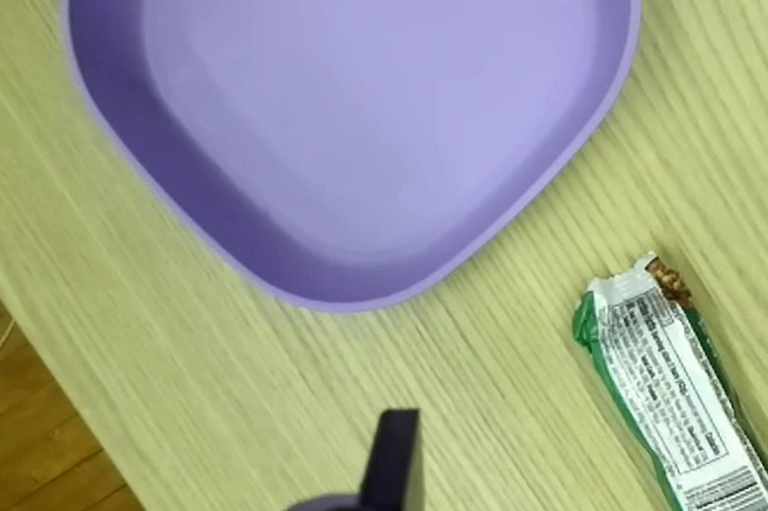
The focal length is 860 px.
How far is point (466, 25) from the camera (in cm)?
31.5
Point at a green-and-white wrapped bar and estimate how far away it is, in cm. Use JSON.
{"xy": [697, 434], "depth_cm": 30.1}
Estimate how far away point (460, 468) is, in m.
0.344
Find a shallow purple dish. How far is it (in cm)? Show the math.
Location: (378, 81)
Edge pixels: (100, 121), (600, 121)
Span in pixels = 600 − 100 = 500 px
Physical span ≈ 18.1 cm
Depth = focal length × physical span ÷ span in pixels = 860 × 18.1 ÷ 500 = 31.1 cm
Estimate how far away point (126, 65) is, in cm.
32.8
